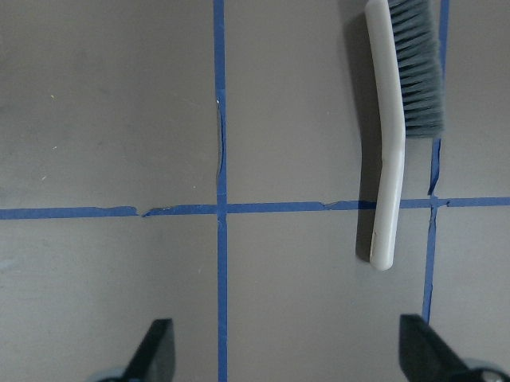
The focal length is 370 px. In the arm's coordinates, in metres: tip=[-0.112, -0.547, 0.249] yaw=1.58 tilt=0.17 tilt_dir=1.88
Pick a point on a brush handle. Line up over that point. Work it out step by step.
Brush handle: at (386, 47)
Spot straight below the gripper: (234, 234)
Gap right in the image ≈ 0.152 m
Gap up in the image ≈ 0.187 m
Image right, in the arm's axes = (cos(yaw), sin(yaw)) = (cos(1.58), sin(1.58)) = (-0.009, 1.000)
Image up, in the arm's axes = (-sin(yaw), cos(yaw)) = (-1.000, -0.009)
Move = gap right * image right + gap up * image up = 0.152 * (-0.009, 1.000) + 0.187 * (-1.000, -0.009) = (-0.188, 0.150) m
New position = tip + move = (-0.112, -0.547) + (-0.188, 0.150) = (-0.300, -0.397) m
Length of the move = sqrt((-0.188)^2 + 0.150^2) = 0.241 m
Lined up already (within 0.02 m)? 0.241 >= 0.02, so no
